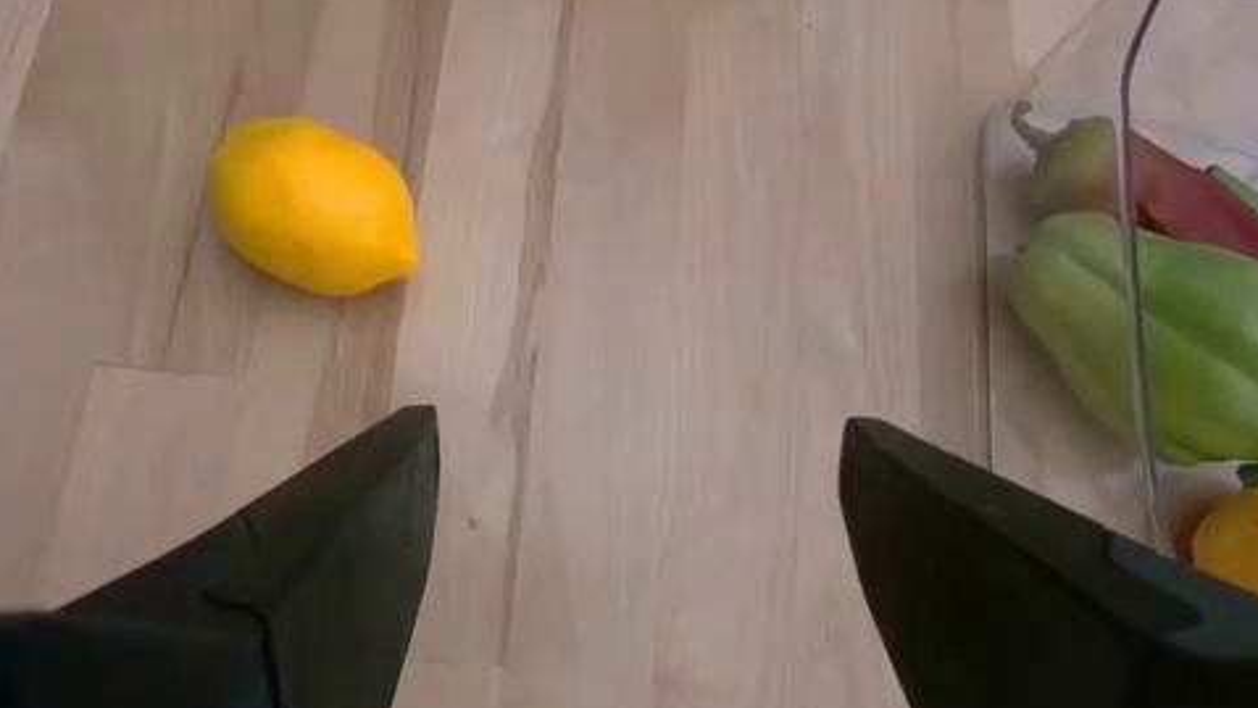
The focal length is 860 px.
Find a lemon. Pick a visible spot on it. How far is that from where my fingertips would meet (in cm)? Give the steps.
Where the fingertips would meet: at (653, 446), depth: about 10.9 cm
Lemon: at (311, 190), depth: about 24.9 cm
Forward = object depth - fingertip depth = 24.9 - 10.9 = 14.0 cm
Right of the fingertips: about -8.6 cm
Down from the fingertips: about -5.1 cm
Straight-line distance = sqrt(forward^2 + right^2 + down^2) = sqrt(14.0^2 + (-8.6)^2 + (-5.1)^2) = 17.2 cm
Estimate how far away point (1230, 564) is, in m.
0.27
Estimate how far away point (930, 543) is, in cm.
8.5
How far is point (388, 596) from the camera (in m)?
0.08
